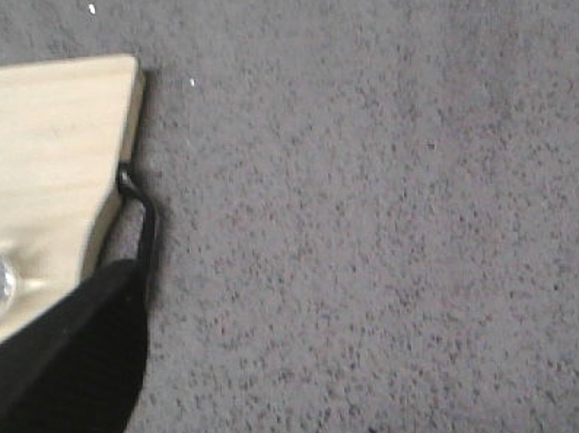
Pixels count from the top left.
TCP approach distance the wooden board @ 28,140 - 10.3 inches
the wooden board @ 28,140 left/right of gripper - Left
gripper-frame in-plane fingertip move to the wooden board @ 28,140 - Left by 7.4 inches, down by 3.1 inches
